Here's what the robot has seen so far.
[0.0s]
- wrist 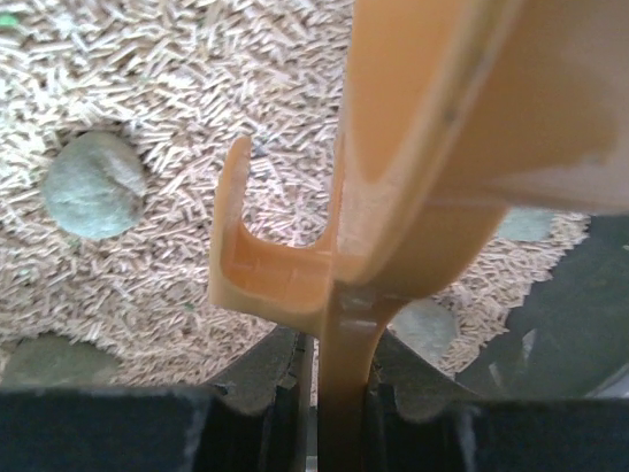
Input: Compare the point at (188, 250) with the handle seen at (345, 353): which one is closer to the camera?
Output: the handle seen at (345, 353)
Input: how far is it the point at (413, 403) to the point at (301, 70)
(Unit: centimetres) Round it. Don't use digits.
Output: nine centimetres
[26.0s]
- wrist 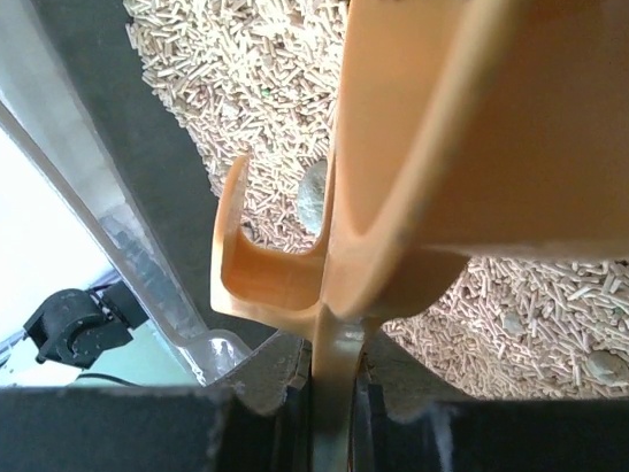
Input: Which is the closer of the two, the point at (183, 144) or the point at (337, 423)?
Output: the point at (337, 423)
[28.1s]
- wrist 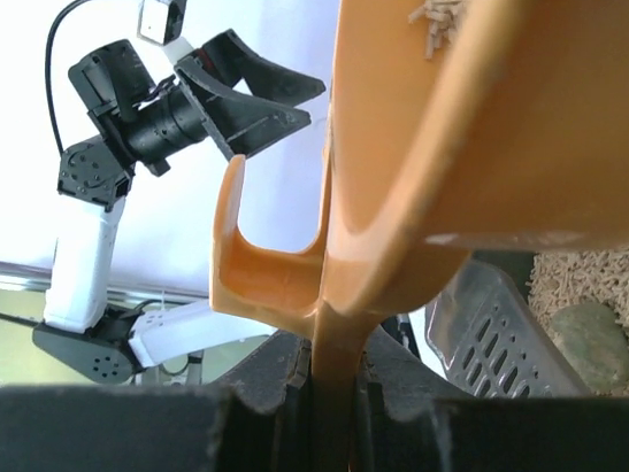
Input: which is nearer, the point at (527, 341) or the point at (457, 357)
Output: the point at (527, 341)
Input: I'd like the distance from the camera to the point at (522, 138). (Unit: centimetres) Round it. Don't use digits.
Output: five centimetres
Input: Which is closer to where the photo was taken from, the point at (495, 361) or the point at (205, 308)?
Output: the point at (495, 361)
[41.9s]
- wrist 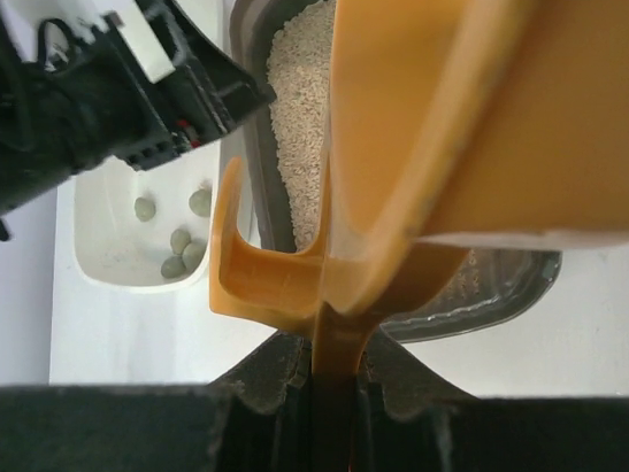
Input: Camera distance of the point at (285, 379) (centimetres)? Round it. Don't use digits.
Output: nine centimetres
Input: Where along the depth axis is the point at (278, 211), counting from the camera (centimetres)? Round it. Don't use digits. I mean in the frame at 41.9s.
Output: forty-five centimetres
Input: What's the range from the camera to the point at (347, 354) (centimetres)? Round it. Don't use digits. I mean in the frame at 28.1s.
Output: nine centimetres
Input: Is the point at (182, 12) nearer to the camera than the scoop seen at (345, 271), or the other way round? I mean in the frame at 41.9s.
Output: the scoop seen at (345, 271)
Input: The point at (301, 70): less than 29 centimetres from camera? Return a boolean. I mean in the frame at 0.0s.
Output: true
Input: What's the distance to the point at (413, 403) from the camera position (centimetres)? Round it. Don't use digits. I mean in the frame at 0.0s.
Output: seven centimetres
